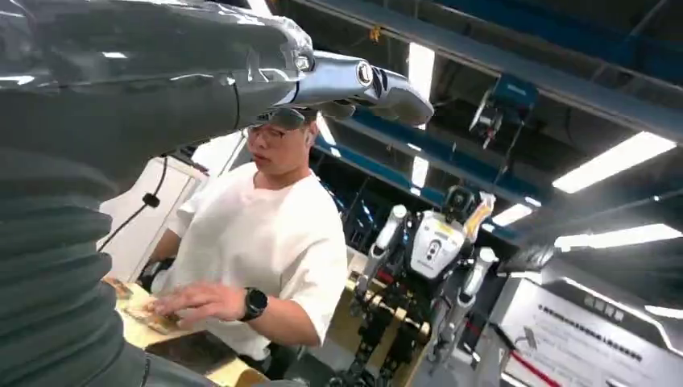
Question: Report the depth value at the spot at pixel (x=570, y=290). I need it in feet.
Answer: 20.2 feet

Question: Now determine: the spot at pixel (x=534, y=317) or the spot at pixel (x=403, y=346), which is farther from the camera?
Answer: the spot at pixel (x=534, y=317)

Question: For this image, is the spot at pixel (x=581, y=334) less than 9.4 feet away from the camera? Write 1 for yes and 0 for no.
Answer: 0

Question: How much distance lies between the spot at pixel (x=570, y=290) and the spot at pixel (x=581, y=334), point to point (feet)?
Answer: 2.4 feet

